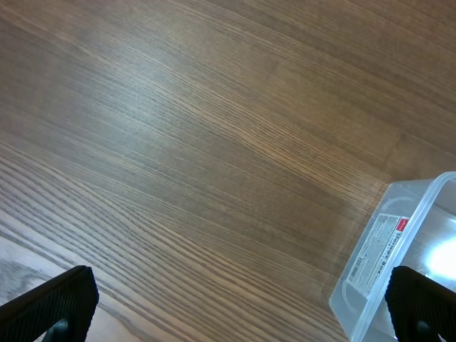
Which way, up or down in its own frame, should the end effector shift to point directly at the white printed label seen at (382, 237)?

Down.

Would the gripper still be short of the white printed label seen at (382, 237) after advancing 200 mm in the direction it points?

Nope.

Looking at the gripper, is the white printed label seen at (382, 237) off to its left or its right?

Right.

